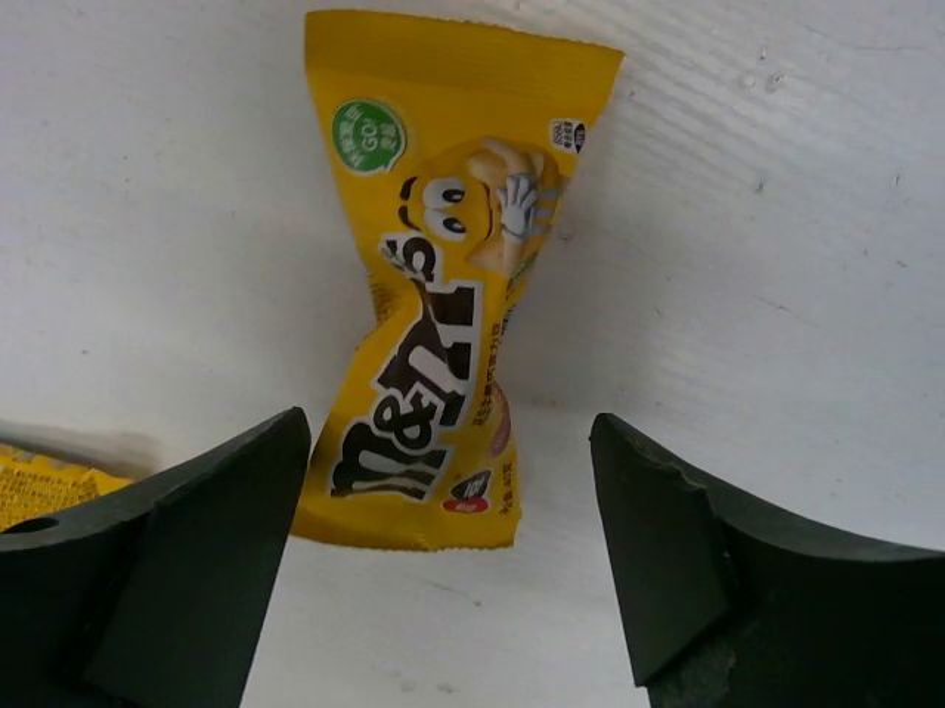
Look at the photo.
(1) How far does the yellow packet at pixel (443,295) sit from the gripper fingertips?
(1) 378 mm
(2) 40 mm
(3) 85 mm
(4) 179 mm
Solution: (2) 40 mm
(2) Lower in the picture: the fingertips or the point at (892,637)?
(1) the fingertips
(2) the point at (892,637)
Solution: (2) the point at (892,637)
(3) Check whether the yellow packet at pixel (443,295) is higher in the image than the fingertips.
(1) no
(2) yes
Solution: (2) yes
